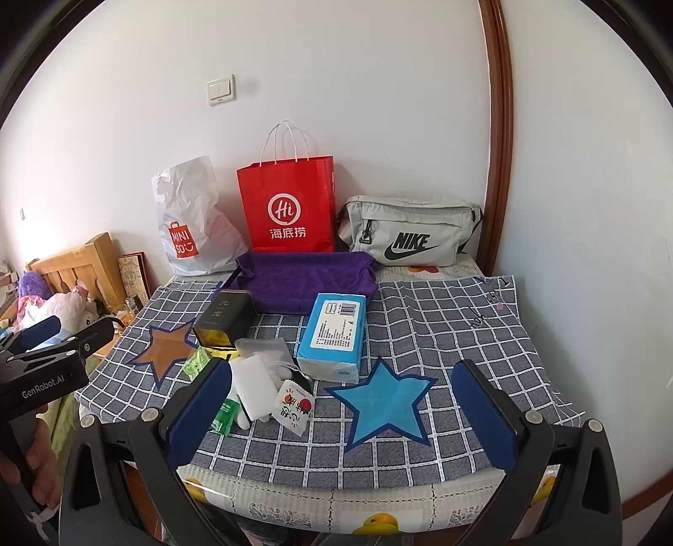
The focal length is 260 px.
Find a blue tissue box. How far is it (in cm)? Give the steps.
Pixel: (330, 347)
Edges: (303, 334), (362, 340)
Span in pixels = √((362 − 303)² + (340 − 334)²) = 59 px
True span ≈ 9.2 cm
Depth = focal length × true span / span in pixels = 260 × 9.2 / 59 = 40.5 cm
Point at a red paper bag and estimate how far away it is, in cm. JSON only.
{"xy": [288, 196], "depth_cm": 60.3}
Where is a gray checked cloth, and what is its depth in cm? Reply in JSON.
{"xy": [424, 326], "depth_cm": 47.2}
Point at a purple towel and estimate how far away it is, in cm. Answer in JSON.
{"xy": [284, 283], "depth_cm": 61.8}
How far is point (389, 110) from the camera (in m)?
0.583
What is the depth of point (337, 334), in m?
0.394
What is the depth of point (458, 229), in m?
0.623
